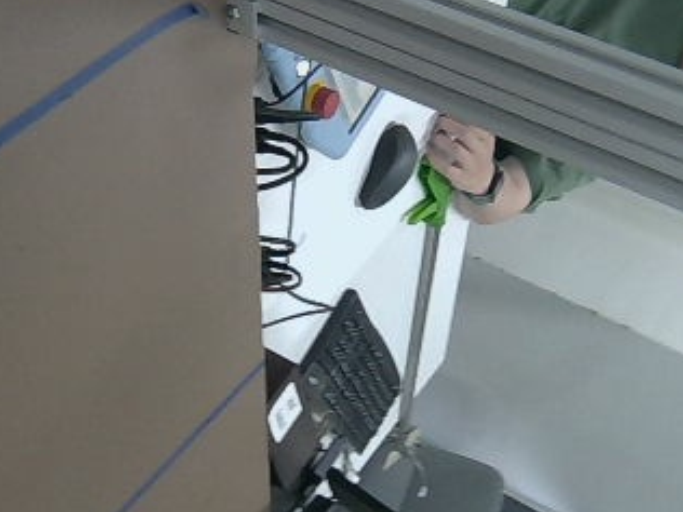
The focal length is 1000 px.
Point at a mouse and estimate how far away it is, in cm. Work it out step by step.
Position in the image: (390, 171)
Edge pixels: (377, 205), (406, 128)
Size in the image = √((406 − 377)² + (205 − 128)²) = 82 px
Real size ≈ 10.7 cm
Depth = focal length × real size ÷ size in the image = 1000 × 10.7 ÷ 82 = 130.5 cm
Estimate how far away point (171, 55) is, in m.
0.625
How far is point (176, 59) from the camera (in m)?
0.632
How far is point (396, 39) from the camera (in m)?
0.540
